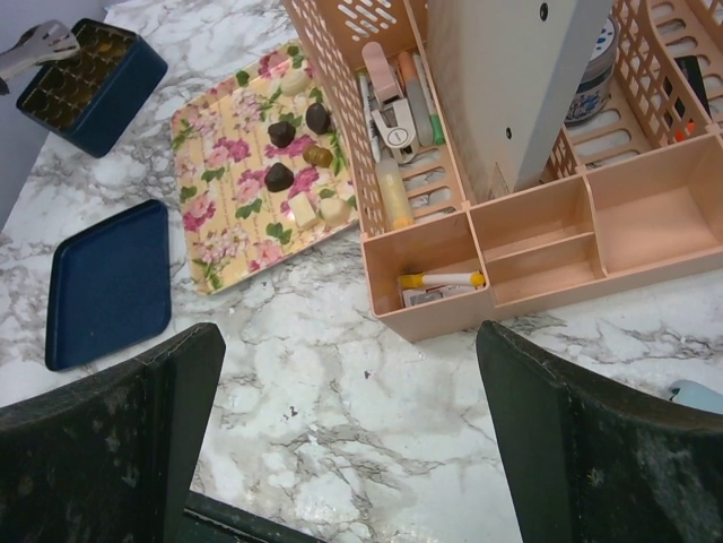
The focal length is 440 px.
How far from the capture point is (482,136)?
352 mm

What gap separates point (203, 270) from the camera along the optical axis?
1.636 feet

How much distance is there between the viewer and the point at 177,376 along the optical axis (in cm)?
11.4

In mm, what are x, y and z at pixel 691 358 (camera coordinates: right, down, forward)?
(234, 60, 313)

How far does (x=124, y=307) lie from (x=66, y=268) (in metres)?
0.141

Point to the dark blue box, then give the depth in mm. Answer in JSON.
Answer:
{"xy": [102, 96], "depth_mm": 611}

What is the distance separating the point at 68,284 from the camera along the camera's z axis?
1.903 ft

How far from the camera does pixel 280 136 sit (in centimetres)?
50.9

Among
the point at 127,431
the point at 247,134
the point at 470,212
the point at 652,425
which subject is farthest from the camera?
the point at 247,134

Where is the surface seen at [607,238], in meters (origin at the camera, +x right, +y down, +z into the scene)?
(0.188, -0.028, 0.341)

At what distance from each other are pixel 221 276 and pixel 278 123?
188 millimetres

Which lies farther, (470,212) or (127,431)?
(470,212)

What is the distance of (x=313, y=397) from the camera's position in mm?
406

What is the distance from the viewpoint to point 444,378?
370 mm

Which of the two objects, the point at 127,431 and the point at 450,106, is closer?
the point at 127,431

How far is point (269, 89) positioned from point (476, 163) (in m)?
0.318

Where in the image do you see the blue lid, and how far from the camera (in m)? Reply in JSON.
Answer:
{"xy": [107, 283], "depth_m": 0.554}

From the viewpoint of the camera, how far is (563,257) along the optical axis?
1.104 ft

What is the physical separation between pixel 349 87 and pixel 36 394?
52.1 centimetres
